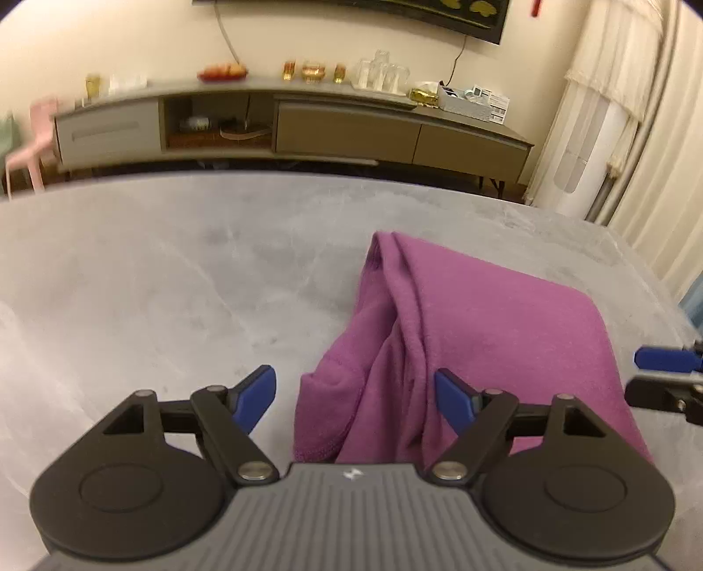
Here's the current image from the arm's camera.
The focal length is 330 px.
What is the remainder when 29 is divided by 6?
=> The remainder is 5.
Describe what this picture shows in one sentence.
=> A black gripper with blue pads is in front of a folded purple cloth on a grey table, with a long low cabinet against the wall behind it.
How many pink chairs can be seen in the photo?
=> One pink chair
Where along the depth axis is the folded garment at <497, 321>, counting from the camera?
=> 183 millimetres
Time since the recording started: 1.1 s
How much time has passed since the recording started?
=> 1.1 s
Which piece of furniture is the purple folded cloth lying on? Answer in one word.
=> Table
